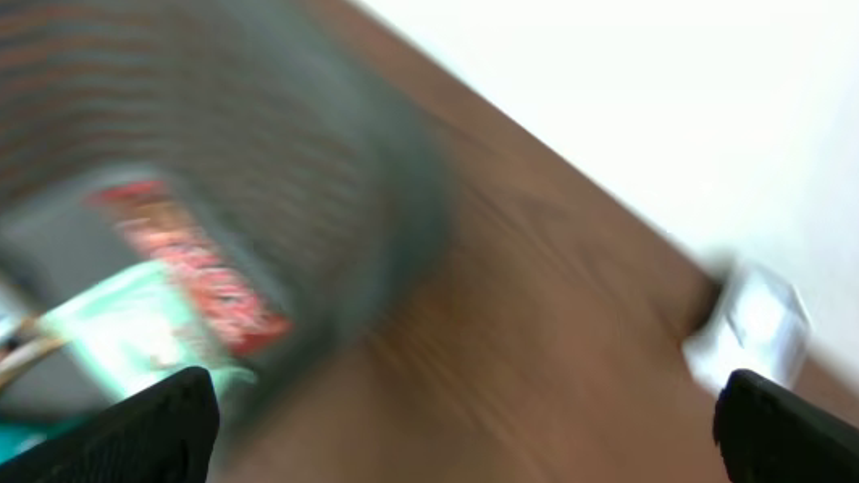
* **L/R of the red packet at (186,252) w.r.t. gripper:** Left
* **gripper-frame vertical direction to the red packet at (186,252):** Down
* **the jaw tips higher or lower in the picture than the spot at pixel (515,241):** Lower
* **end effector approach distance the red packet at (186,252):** 12.2 inches
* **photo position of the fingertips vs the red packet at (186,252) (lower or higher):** Lower
